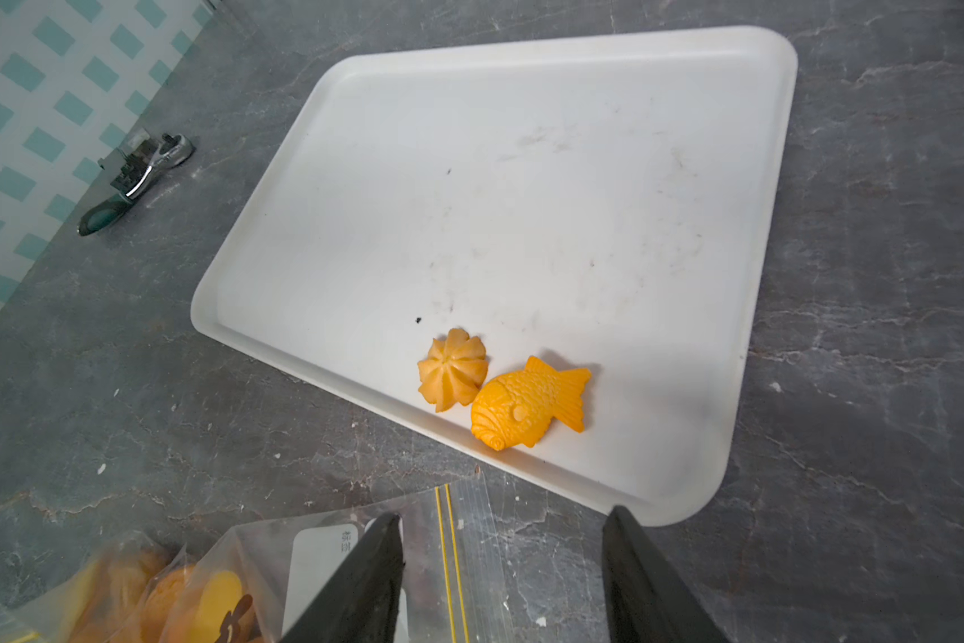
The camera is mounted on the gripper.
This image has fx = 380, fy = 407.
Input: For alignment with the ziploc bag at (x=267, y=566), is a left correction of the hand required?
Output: Yes
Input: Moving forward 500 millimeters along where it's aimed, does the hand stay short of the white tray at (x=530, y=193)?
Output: No
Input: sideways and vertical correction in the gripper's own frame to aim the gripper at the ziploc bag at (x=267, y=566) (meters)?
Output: Left: 0.107 meters, then down: 0.083 meters
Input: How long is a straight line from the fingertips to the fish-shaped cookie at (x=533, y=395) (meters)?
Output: 0.096 meters
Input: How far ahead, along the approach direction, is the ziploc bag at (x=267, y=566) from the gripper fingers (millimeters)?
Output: 47 millimeters
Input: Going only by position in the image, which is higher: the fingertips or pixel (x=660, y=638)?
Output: The fingertips
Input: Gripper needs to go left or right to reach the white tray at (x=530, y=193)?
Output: Right
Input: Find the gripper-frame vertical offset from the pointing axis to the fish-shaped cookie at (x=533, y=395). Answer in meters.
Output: Down: 0.024 meters
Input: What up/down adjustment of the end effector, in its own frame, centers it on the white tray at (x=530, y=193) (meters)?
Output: Up: 0.050 meters
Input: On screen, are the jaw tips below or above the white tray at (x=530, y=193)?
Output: Below
